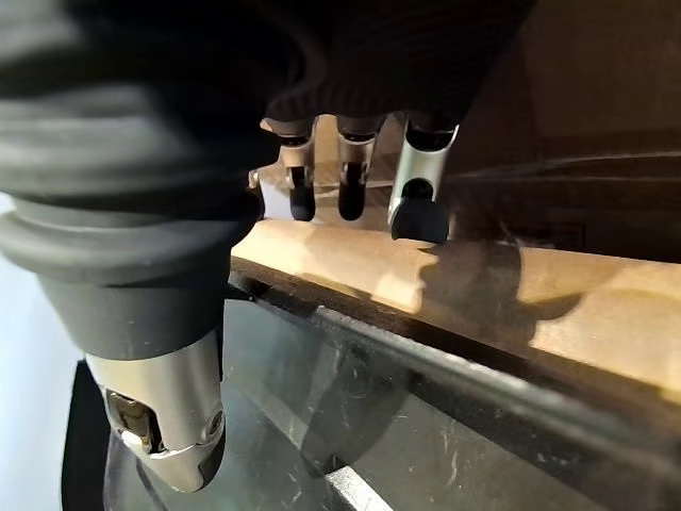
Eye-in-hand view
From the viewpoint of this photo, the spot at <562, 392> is 68 millimeters away.
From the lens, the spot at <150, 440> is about 78 millimeters away.
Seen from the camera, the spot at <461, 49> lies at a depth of 67 millimeters.
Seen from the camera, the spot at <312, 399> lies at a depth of 117 millimeters.
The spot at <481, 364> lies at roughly 79 millimeters from the camera.
